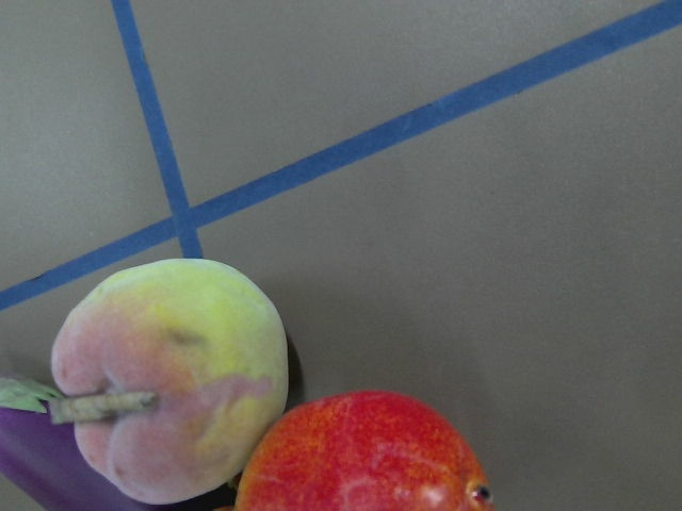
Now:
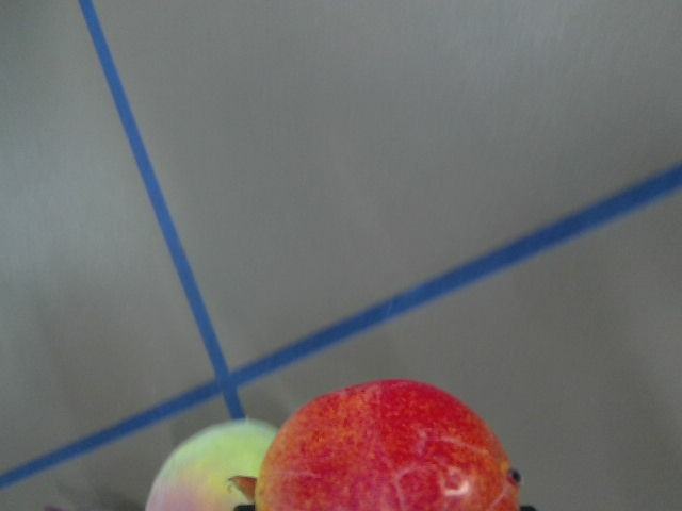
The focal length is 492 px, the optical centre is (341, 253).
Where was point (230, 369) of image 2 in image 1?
[191, 204]
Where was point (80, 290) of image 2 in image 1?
[15, 107]
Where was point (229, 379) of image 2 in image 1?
[188, 217]
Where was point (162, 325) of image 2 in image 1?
[111, 150]
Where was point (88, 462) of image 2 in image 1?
[2, 321]
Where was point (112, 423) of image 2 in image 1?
[36, 272]
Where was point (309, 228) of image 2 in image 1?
[312, 24]
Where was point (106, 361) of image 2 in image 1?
[36, 196]
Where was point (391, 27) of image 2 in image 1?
out of view
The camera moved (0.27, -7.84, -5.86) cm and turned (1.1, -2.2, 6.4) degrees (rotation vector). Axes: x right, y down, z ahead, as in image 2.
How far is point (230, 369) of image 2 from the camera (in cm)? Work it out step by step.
Match in image 1: (191, 204)
Lens distortion: small
Corrected for the turn = (191, 204) rotated by (-1.1, 2.2, -6.4) degrees = (208, 230)
Shift in y = 230 - 369 = -139 px
Pixels from centre = 230 - 253 = -23 px
Depth = (focal length × move down - pixels from centre × move ahead) / shift = (492 × (-7.84) - (-23) × (-5.86)) / (-139) = (-3857.28 - 134.78) / (-139) = -3992.06 / (-139) = 28.7 cm
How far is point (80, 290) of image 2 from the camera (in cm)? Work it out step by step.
Match in image 1: (15, 107)
Lens distortion: small
Corrected for the turn = (15, 107) rotated by (-1.1, 2.2, -6.4) degrees = (30, 156)
Shift in y = 156 - 290 = -134 px
Pixels from centre = 156 - 253 = -97 px
Depth = (focal length × move down - pixels from centre × move ahead) / shift = (492 × (-7.84) - (-97) × (-5.86)) / (-134) = (-3857.28 - 568.42) / (-134) = -4425.7 / (-134) = 33.0 cm
